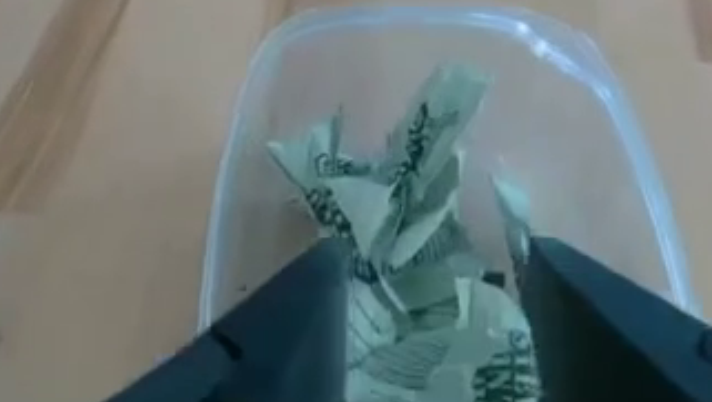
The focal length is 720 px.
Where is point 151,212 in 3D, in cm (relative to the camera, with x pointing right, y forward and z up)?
(-5.7, 20.4, -0.3)

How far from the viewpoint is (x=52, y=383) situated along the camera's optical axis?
17.9 cm

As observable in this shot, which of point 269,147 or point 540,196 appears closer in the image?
point 269,147

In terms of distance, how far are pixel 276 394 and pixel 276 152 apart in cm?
11.0

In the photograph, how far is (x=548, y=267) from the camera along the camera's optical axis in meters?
0.093

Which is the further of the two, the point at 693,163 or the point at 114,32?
the point at 114,32

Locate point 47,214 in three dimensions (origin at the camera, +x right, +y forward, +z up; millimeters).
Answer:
(-85, 203, -3)

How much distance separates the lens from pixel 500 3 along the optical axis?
249mm

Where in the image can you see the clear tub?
(344, 72)

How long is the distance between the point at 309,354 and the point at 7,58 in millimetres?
194

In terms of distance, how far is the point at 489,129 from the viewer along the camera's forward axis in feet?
0.703

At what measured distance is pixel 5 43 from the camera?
0.234 meters

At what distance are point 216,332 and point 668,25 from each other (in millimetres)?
222

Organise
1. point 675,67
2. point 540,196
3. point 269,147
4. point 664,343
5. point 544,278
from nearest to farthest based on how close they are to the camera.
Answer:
1. point 664,343
2. point 544,278
3. point 269,147
4. point 540,196
5. point 675,67

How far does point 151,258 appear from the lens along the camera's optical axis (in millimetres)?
197

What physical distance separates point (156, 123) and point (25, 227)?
0.153 ft

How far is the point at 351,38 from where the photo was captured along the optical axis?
18.3 centimetres

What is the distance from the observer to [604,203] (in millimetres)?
208
